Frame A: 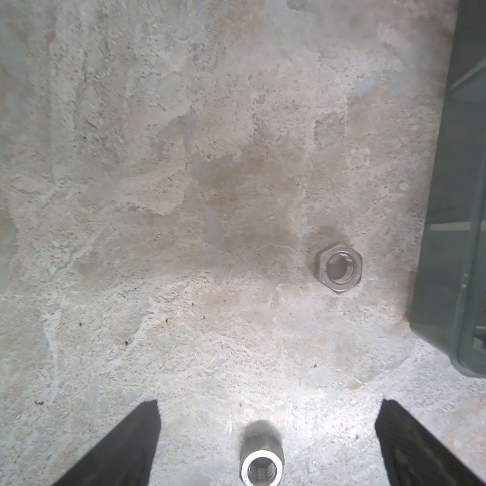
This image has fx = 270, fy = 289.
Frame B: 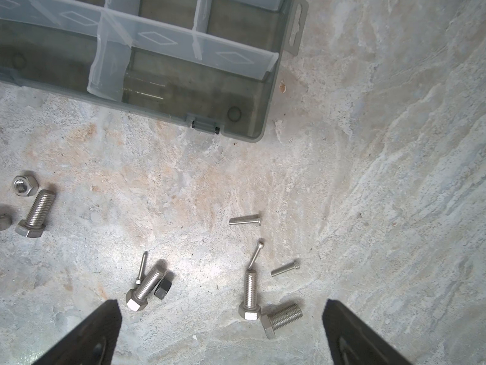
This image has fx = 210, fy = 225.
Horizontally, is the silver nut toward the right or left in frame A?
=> right
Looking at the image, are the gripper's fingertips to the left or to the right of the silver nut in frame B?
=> right
